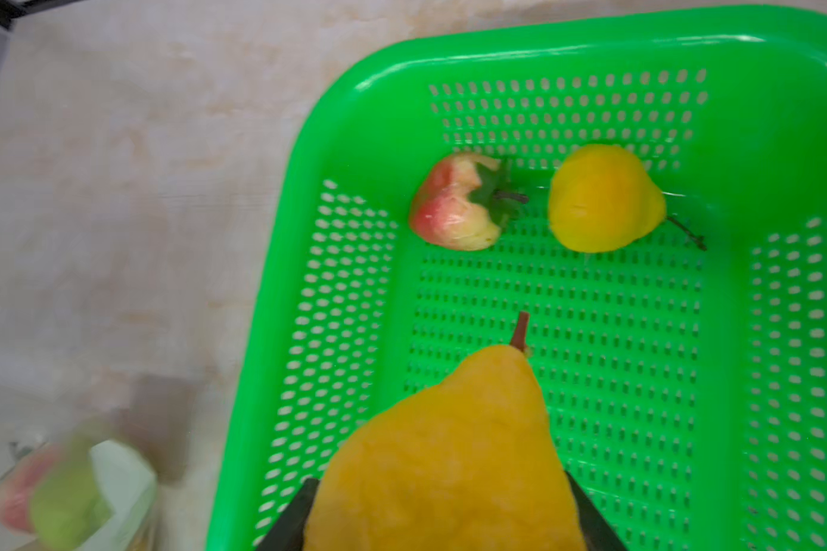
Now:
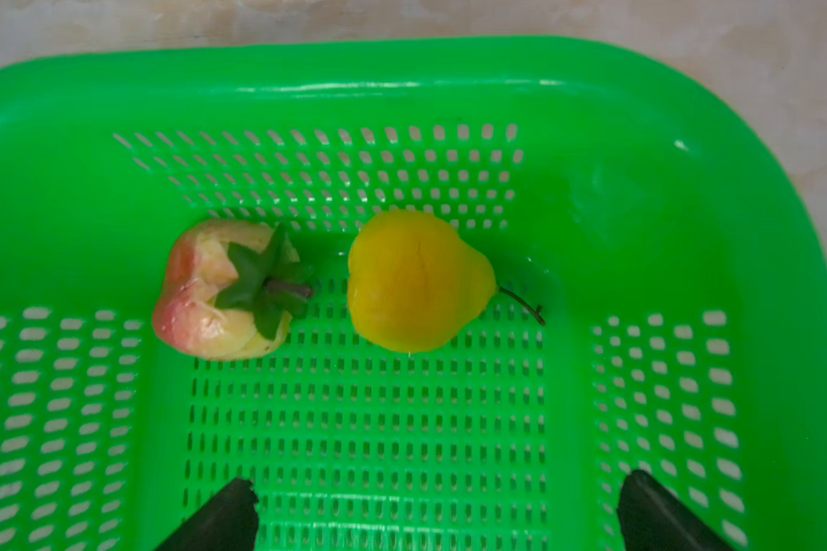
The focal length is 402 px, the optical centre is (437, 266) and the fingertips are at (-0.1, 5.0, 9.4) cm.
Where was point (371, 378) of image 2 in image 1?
[552, 282]
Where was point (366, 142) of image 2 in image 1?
[589, 87]
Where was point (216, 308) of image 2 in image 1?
[467, 202]
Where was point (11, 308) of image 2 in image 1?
[351, 192]
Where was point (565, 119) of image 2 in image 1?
[746, 64]
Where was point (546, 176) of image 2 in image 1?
[722, 118]
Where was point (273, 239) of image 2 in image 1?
[500, 165]
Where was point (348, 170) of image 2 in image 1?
[567, 111]
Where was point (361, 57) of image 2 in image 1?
[602, 28]
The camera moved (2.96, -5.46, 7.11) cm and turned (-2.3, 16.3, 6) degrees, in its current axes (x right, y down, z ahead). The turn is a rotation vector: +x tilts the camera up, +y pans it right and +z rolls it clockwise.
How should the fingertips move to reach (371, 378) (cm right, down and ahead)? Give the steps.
In image 1: (552, 282)
Lens distortion: small
With the camera's turn undone = (552, 282) rotated by (2.3, -16.3, -6) degrees = (435, 260)
Parallax in y = 260 − 378 = -118 px
Pixels from centre = 260 − 266 = -6 px
Depth = (focal length × move down − pixels from centre × move ahead) ÷ parallax = (402 × (-5.46) − (-6) × 7.11) ÷ (-118) = (-2194.92 − (-42.66)) ÷ (-118) = -2152.26 ÷ (-118) = 18.2 cm
Right of the camera ≈ -3.0 cm
Down from the camera ≈ 4.8 cm
From the fingertips = (right, down, depth) − fingertips = (-3.0, 4.8, 18.2) − (-0.1, 5.0, 9.4) = (-2.9, -0.2, 8.8) cm
Between the fingers? no
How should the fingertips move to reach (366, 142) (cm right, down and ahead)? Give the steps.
In image 1: (589, 87)
Lens distortion: small
With the camera's turn undone = (589, 87) rotated by (2.3, -16.3, -6) degrees = (451, 69)
Parallax in x = 451 − 366 = 85 px
Pixels from centre = 451 − 437 = 14 px
Depth = (focal length × move right − pixels from centre × move ahead) ÷ parallax = (402 × 2.96 − 14 × 7.11) ÷ 85 = (1189.92 − 99.54) ÷ 85 = 1090.38 ÷ 85 = 12.8 cm
Right of the camera ≈ -2.3 cm
Down from the camera ≈ -3.7 cm
From the fingertips = (right, down, depth) − fingertips = (-2.3, -3.7, 12.8) − (-0.1, 5.0, 9.4) = (-2.2, -8.7, 3.4) cm
Between the fingers? no
